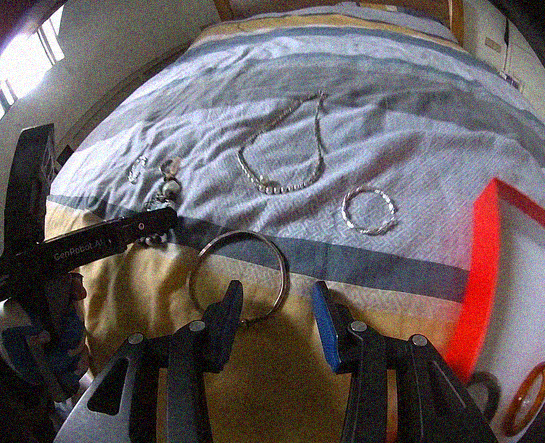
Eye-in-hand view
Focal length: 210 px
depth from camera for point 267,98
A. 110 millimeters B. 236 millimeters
B
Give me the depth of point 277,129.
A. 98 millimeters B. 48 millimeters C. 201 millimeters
C
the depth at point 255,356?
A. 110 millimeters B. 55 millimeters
A
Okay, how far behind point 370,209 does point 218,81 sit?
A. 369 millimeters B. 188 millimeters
B
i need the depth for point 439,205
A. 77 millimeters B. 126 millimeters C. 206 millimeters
B
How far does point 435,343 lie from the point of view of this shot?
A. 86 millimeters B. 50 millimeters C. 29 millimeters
A
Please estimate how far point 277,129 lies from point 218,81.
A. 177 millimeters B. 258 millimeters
B
